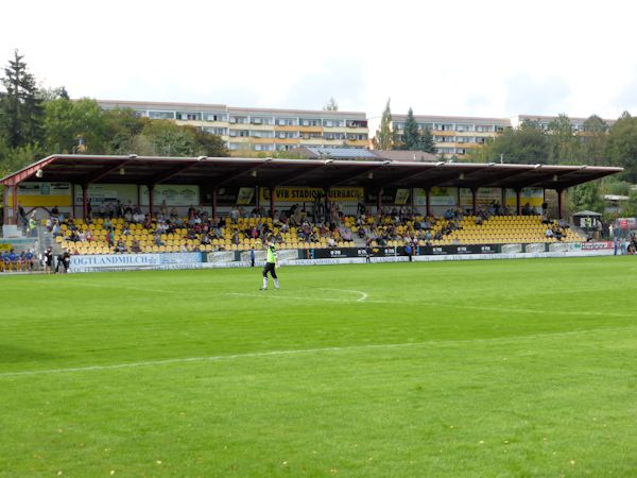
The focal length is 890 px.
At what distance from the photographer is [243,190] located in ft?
230

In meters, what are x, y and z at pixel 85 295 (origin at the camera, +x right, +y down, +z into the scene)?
(-8.17, 1.99, 31.25)

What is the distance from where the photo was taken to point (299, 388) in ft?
38.9

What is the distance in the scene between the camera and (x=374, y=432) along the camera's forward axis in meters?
9.30

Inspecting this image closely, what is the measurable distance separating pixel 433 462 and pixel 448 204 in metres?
71.5

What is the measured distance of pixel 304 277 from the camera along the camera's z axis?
4200 centimetres

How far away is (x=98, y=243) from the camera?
5678 centimetres

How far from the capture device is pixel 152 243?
59062mm

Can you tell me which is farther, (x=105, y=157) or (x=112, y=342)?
(x=105, y=157)

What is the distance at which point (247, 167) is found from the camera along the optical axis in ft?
207

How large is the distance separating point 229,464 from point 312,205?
6392 centimetres

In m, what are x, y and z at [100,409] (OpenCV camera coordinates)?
(-2.62, 2.05, 10.71)

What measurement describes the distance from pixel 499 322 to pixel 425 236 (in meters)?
50.2

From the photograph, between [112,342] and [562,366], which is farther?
[112,342]

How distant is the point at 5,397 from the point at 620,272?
35.0 metres

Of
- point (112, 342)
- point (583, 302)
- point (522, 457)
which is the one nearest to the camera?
point (522, 457)

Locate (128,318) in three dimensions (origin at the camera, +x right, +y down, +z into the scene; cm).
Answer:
(-476, 199, 2238)

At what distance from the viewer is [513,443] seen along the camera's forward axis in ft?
28.7

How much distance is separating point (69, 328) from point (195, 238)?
41.5m

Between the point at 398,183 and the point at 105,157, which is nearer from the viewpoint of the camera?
the point at 105,157

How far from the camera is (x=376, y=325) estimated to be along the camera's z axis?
19.7 meters

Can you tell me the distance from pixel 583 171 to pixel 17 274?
46.6m

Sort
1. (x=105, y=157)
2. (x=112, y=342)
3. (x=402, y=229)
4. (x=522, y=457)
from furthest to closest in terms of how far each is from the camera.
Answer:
(x=402, y=229), (x=105, y=157), (x=112, y=342), (x=522, y=457)
